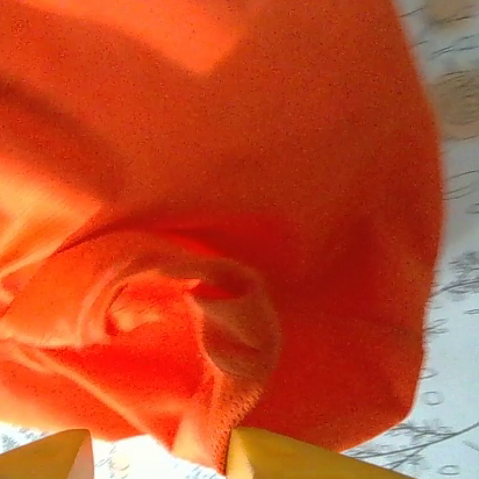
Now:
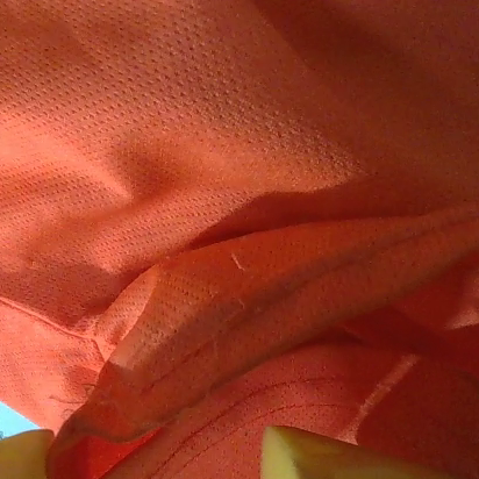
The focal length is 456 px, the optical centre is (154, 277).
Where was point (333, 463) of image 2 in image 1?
on the gripper
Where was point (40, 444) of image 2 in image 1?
on the gripper
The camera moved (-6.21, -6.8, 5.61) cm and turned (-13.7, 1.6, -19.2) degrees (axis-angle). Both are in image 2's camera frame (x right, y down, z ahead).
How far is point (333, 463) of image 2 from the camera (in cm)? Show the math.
Match in image 1: it moves with the camera, so can't triangulate
Depth: about 7.3 cm
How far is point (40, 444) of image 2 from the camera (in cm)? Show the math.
Match in image 1: it moves with the camera, so can't triangulate
Depth: about 8.4 cm
